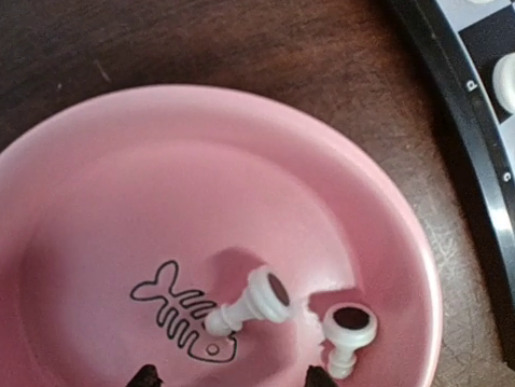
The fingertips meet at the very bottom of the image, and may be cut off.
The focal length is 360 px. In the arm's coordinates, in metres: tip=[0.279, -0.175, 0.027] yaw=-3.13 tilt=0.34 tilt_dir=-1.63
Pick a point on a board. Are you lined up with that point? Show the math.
Board: at (460, 37)
Going straight down, the gripper lands at: (232, 364)
Error right in the picture ≈ 0.067 m
Error up in the picture ≈ 0.100 m
Picture right, in the arm's axes = (cos(yaw), sin(yaw)) = (cos(-3.13), sin(-3.13)) = (-1.000, -0.012)
Picture up, in the arm's axes = (-sin(yaw), cos(yaw)) = (0.012, -1.000)
Move = error right · picture right + error up · picture up = 0.067 · (-1.000, -0.012) + 0.100 · (0.012, -1.000) = (-0.066, -0.101) m
New position = tip + move = (0.279, -0.175) + (-0.066, -0.101) = (0.213, -0.276) m
Length of the move = √((-0.066)² + (-0.101)²) = 0.121 m
Lined up (within 0.02 m)? 0.121 ≥ 0.02, so no
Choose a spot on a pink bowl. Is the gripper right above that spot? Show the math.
Pink bowl: at (192, 184)
Going straight down, the gripper lands at: (232, 364)
Error right in the picture ≈ -0.011 m
Error up in the picture ≈ 0.055 m
Picture right, in the arm's axes = (cos(yaw), sin(yaw)) = (cos(-3.13), sin(-3.13)) = (-1.000, -0.012)
Picture up, in the arm's axes = (-sin(yaw), cos(yaw)) = (0.012, -1.000)
Move = error right · picture right + error up · picture up = -0.011 · (-1.000, -0.012) + 0.055 · (0.012, -1.000) = (0.012, -0.055) m
New position = tip + move = (0.279, -0.175) + (0.012, -0.055) = (0.291, -0.230) m
Length of the move = √(0.012² + (-0.055)²) = 0.056 m
Lined up (within 0.02 m)? 0.056 ≥ 0.02, so no
